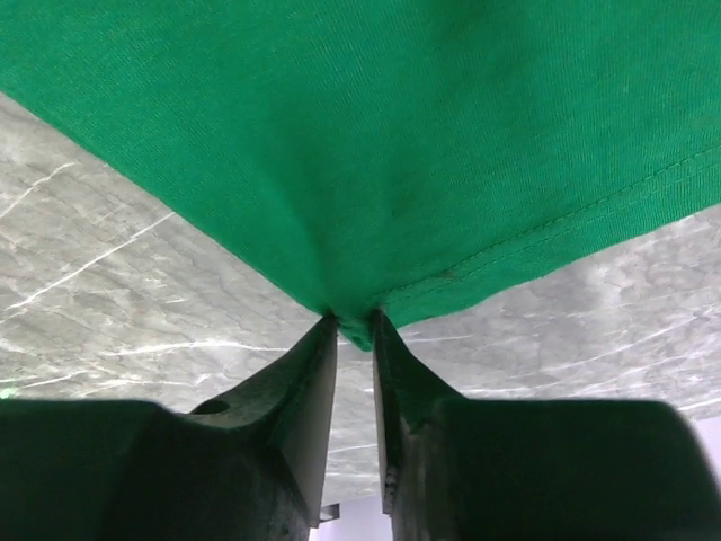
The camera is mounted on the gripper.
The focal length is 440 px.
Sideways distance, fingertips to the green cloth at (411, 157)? 1.5 centimetres right
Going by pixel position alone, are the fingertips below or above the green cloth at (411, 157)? below
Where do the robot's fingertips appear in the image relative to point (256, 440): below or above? above
